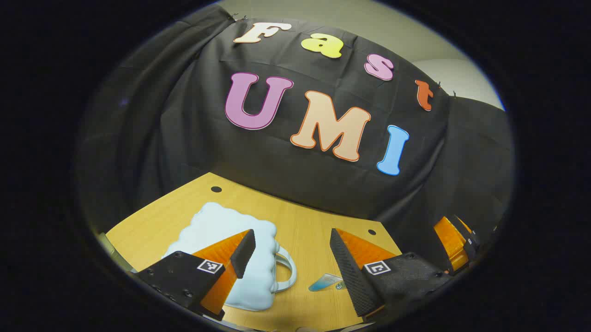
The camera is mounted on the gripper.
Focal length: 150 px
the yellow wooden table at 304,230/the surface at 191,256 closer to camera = The surface at 191,256.
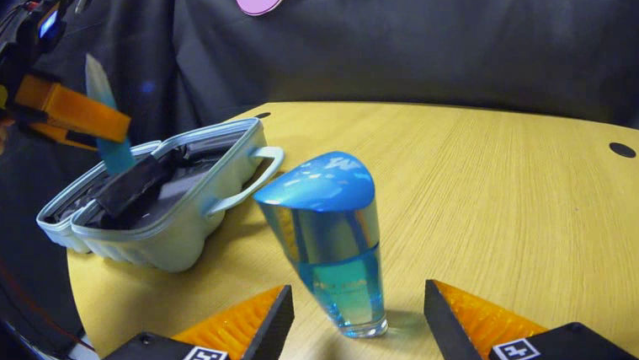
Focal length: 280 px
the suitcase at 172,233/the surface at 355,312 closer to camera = The surface at 355,312.
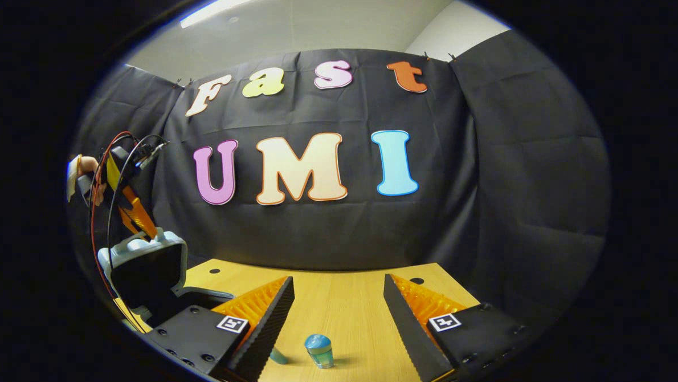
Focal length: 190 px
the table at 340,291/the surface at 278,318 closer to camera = The surface at 278,318.
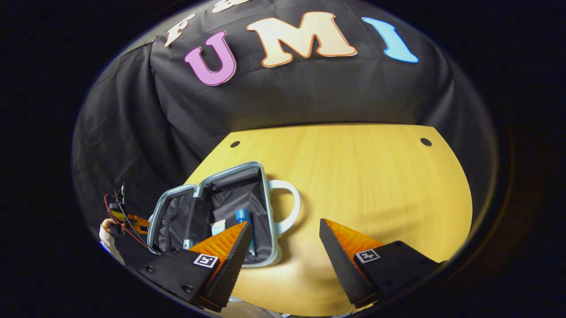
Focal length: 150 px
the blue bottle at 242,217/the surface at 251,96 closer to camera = The blue bottle at 242,217.
